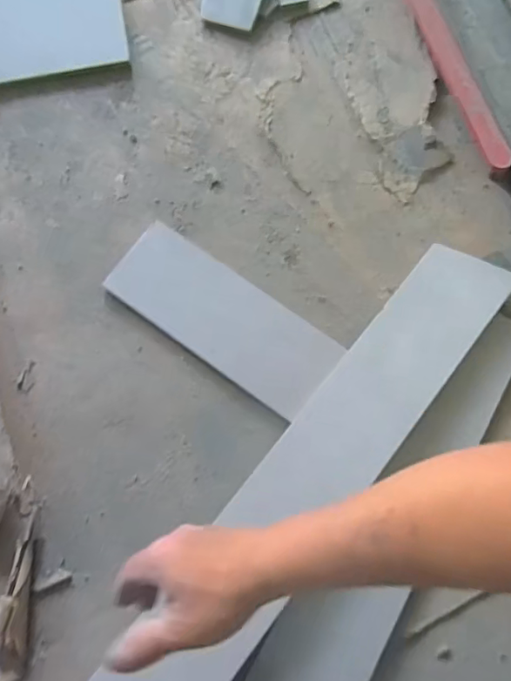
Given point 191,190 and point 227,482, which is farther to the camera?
point 191,190

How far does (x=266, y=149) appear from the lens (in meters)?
0.663

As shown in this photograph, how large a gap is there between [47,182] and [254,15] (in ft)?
1.147

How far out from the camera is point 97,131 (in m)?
0.693

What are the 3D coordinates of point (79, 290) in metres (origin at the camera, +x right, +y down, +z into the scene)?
(-0.203, -0.060, 0.640)

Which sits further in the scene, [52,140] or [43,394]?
[52,140]

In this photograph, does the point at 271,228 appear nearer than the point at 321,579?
No

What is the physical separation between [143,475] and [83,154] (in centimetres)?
40.2

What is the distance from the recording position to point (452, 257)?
1.988 feet

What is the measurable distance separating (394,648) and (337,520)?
28.0 centimetres

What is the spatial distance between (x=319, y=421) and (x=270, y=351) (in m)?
0.093

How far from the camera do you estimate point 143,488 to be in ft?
1.958

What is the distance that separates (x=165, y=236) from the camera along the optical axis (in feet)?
2.130

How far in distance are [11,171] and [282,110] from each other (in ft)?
1.148

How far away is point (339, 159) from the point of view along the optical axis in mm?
651

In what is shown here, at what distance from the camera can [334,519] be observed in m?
0.346

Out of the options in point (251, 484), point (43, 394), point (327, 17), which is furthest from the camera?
point (327, 17)

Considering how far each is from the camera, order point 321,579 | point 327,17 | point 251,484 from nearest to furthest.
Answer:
point 321,579 < point 251,484 < point 327,17

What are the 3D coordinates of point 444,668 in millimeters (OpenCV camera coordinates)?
(184, 315, 546)

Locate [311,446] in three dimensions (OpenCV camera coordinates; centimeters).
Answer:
(5.9, 10.8, 57.5)

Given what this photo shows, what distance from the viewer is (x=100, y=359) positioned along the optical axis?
0.628 m

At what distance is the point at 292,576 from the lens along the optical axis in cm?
35.3

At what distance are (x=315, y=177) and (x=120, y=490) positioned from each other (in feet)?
1.375
